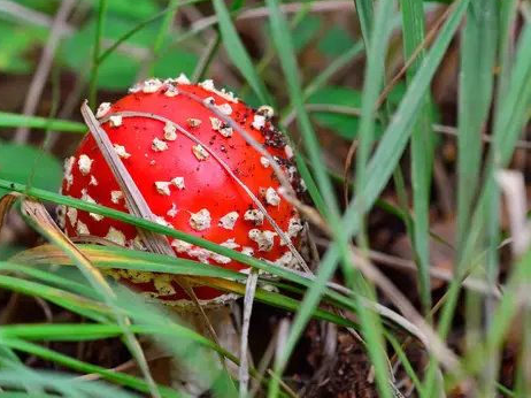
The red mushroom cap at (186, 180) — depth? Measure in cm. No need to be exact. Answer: 29 cm
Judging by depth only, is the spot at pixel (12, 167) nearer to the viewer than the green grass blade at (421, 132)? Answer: Nope
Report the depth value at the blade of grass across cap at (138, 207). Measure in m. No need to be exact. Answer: 0.29 m
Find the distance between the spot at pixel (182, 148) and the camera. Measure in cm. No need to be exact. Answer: 29 cm
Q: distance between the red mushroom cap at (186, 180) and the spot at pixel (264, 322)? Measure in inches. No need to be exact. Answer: 4 in
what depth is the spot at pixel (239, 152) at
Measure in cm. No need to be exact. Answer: 30 cm
